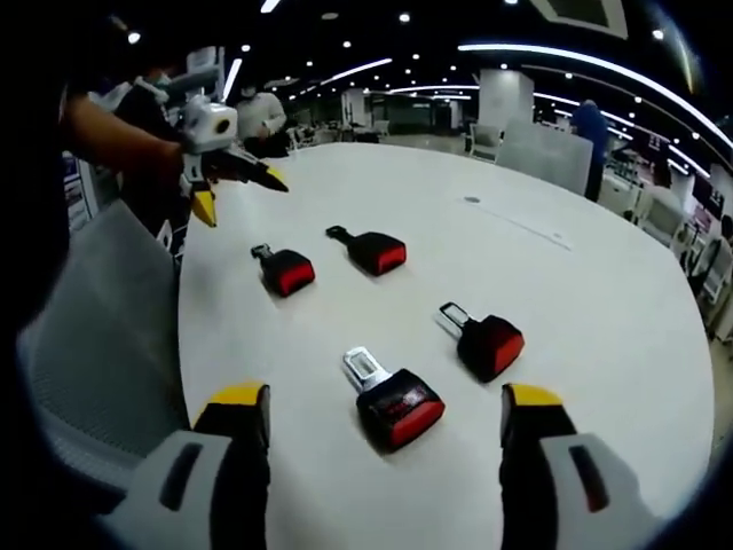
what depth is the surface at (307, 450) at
roughly 13.6 cm
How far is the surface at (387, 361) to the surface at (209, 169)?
roughly 35.2 cm
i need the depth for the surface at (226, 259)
roughly 34.1 cm
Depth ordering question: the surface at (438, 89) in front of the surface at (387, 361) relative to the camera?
no
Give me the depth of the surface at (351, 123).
roughly 474.9 cm
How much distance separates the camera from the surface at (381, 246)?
roughly 28.5 cm
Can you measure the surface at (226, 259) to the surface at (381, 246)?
roughly 25.6 cm
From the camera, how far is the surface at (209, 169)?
roughly 26.7 cm
